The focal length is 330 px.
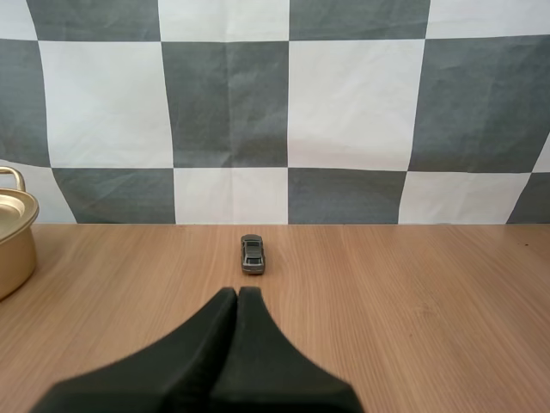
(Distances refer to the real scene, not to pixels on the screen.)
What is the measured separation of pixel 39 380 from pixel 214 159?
0.297m

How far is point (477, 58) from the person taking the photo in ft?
1.236

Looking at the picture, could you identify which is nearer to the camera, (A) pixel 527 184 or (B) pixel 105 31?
(B) pixel 105 31

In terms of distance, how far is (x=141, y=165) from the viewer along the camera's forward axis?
45.1cm

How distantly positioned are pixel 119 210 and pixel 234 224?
0.161 metres

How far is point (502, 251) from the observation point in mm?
416

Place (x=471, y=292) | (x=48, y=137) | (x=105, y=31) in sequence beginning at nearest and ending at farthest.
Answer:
(x=471, y=292) < (x=105, y=31) < (x=48, y=137)

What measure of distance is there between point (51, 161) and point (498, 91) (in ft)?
1.868

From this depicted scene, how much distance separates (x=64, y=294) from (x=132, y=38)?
304 mm

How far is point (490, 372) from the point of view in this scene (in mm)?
267

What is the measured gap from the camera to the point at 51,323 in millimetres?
301

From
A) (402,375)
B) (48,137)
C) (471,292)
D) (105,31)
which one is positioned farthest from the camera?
(48,137)

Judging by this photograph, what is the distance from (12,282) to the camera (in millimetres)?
333

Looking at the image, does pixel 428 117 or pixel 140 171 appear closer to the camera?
pixel 428 117

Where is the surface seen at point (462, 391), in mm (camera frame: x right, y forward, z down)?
(142, 252, 139)

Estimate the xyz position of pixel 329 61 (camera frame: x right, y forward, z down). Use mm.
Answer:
(62, 395, -177)

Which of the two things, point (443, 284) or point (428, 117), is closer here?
point (443, 284)

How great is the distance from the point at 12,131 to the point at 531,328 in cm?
63.7

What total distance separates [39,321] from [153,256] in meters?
0.126

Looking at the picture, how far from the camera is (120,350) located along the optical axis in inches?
10.91

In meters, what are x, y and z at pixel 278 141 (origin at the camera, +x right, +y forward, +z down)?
(0.002, 0.439, -0.090)

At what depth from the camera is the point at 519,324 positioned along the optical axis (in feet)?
1.023

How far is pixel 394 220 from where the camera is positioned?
47.4cm
